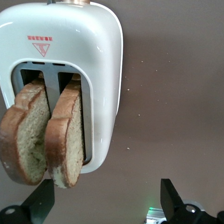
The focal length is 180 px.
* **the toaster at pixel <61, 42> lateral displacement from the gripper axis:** 0.04m to the left.
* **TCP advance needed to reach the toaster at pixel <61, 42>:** 0.02m.
